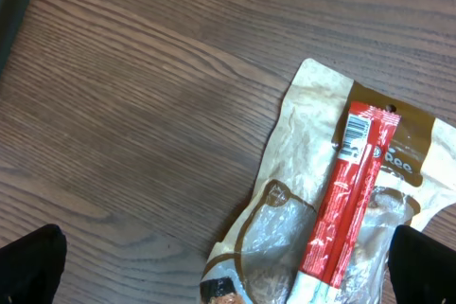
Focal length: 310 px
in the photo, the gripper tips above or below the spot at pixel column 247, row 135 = Below.
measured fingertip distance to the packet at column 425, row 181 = 0.197 m.
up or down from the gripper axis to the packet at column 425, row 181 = Down.
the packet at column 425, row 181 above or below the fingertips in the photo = Above.
